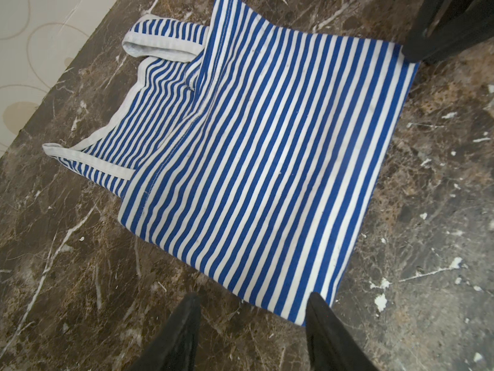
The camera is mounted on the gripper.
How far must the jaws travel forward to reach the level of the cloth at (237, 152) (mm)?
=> The along-axis distance from the fingertips to the cloth at (237, 152) works out to 126 millimetres.
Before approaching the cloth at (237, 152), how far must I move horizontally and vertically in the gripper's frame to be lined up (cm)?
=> Aligning the claw with the cloth at (237, 152) in the gripper's own frame takes 1.4 centimetres to the left and 2.5 centimetres up.
